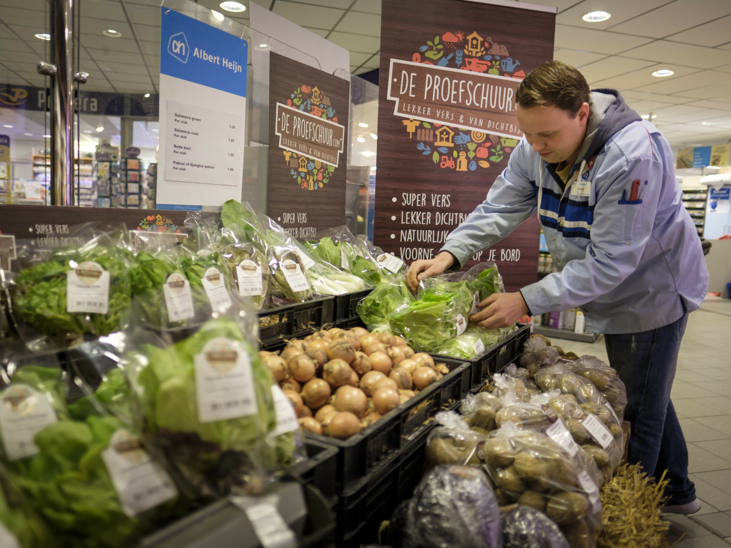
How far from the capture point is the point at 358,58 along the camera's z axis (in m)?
7.20

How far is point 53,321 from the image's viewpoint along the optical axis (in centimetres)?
112

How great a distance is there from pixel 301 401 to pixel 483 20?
2.56m

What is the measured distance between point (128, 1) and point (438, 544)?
2.64m

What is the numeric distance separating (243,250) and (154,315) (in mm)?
661

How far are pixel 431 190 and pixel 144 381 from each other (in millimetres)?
2372

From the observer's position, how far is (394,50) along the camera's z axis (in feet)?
8.94

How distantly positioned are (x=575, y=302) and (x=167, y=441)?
1.45 meters

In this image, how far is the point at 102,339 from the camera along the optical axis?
40.9 inches

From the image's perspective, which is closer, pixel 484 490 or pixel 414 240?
pixel 484 490

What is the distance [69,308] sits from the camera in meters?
1.13

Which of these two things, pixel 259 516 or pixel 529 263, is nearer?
pixel 259 516

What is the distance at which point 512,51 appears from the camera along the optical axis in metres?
2.88

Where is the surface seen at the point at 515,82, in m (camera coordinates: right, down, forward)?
(0.88, -1.12, 2.87)

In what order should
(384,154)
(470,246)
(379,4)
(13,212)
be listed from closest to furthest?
(13,212) → (470,246) → (384,154) → (379,4)

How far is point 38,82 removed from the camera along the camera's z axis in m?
7.77

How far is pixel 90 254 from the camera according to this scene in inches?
48.8

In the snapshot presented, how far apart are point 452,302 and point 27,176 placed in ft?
51.4

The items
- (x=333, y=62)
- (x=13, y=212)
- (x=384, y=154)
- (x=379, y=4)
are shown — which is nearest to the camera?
(x=13, y=212)

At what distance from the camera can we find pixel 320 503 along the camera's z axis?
30.7 inches

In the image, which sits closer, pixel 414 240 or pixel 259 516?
pixel 259 516

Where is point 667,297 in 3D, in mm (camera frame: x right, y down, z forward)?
(1152, 91, 1875)

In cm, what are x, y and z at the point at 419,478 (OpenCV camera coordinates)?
(14, 52, 124)
